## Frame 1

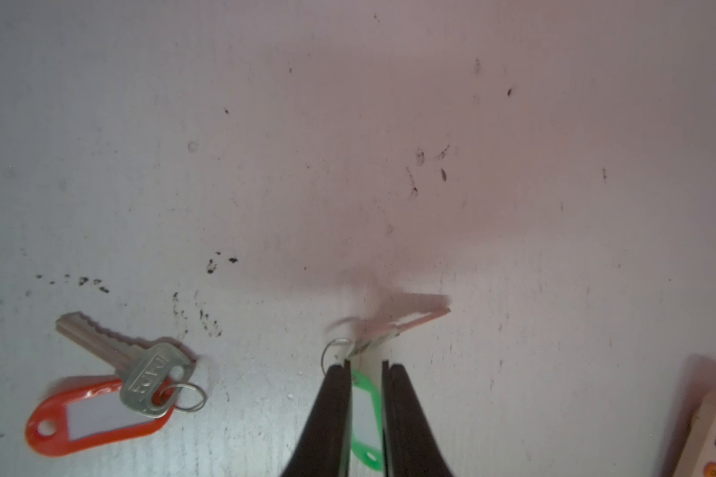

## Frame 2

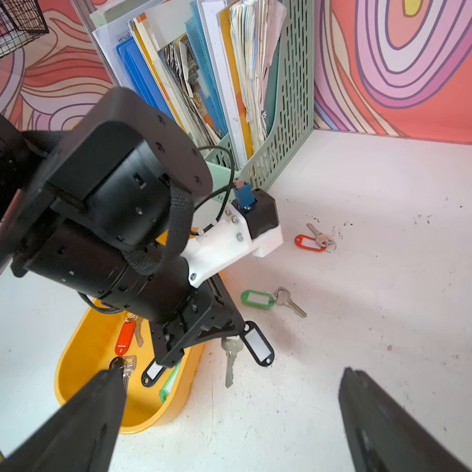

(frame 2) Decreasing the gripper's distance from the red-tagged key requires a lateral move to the right.
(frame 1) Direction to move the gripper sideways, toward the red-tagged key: left.
